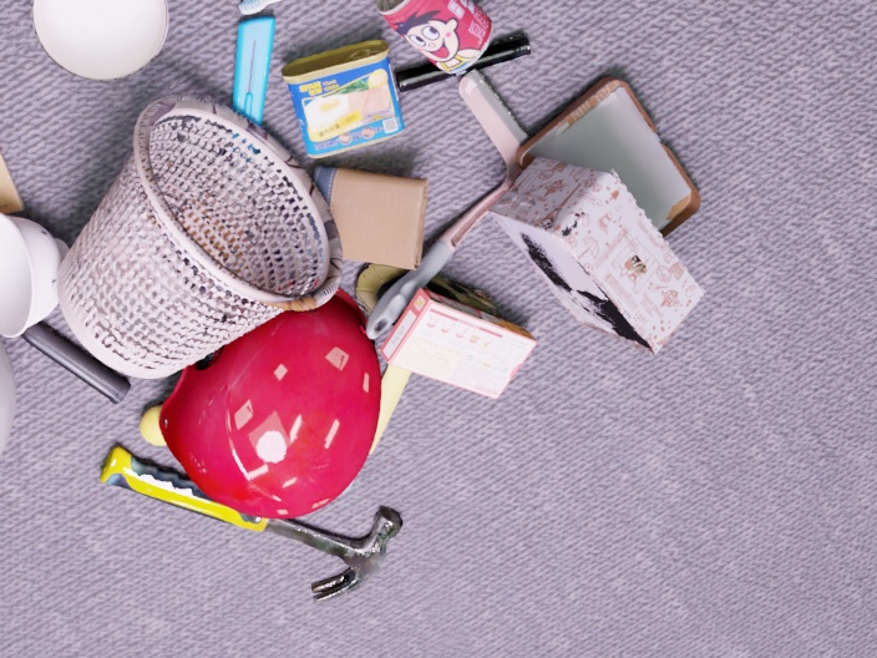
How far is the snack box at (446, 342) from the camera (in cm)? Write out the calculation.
Edges: (396, 322), (516, 372)
Physical span across the line of sight ≈ 12.9 cm
Span in the image = √((516 − 396)² + (372 − 322)²) = 130 px
Focal length ≈ 1140 px
Distance from the camera = focal length × physical span ÷ span in the image = 1140 × 12.9 ÷ 130 = 113.1 cm
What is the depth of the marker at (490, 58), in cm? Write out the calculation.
Edges: (396, 83), (529, 41)
Physical span across the line of sight ≈ 13.3 cm
Span in the image = √((529 − 396)² + (83 − 41)²) = 139 px
Distance from the camera = focal length × physical span ÷ span in the image = 1140 × 13.3 ÷ 139 = 109.1 cm
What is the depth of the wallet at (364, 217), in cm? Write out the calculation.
Edges: (315, 182), (428, 182)
Physical span across the line of sight ≈ 10.8 cm
Span in the image = 428 − 315 = 113 px
Distance from the camera = focal length × physical span ÷ span in the image = 1140 × 10.8 ÷ 113 = 109.0 cm
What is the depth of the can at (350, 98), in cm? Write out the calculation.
Edges: (293, 109), (395, 82)
Physical span across the line of sight ≈ 9.9 cm
Span in the image = √((395 − 293)² + (109 − 82)²) = 106 px
Distance from the camera = focal length × physical span ÷ span in the image = 1140 × 9.9 ÷ 106 = 106.5 cm
